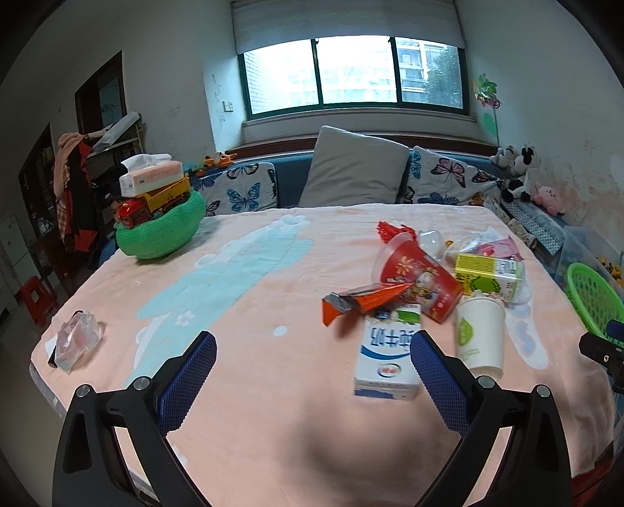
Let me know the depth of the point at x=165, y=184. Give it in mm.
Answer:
about 498 mm
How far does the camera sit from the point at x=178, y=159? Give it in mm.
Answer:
about 1430 mm
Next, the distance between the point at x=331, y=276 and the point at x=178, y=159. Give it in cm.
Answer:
about 163.8 cm
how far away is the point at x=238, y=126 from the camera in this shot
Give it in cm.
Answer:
about 169.5 cm
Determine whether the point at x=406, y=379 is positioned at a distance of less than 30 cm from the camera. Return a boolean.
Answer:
true
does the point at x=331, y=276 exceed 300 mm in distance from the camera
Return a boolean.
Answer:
true
